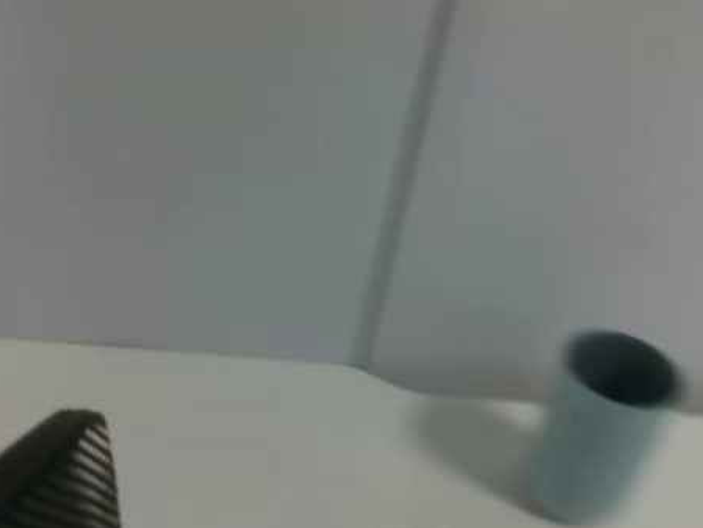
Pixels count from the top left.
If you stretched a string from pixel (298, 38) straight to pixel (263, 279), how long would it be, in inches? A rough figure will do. 7 in or so.
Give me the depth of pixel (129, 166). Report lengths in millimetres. It's about 578 mm away.
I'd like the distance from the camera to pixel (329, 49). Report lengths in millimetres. Around 540 mm.
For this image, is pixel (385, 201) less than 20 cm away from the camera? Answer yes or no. No
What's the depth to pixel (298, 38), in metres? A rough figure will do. Depth: 0.54 m.
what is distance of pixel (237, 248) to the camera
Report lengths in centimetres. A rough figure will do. It's roughly 61 cm from the lens.
